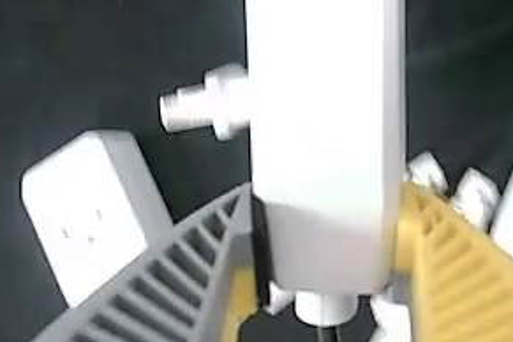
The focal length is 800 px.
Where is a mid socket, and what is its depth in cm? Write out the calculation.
Location: (325, 106)
Endpoints: (249, 121), (404, 121)
Size in pixels = 404 - 249 = 155 px
Real size ≈ 2.4 cm
Depth = focal length * real size / size in pixels = 800 * 2.4 / 155 = 12.4 cm
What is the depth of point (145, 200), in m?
0.221
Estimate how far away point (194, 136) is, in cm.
23.6
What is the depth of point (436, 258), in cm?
11.2
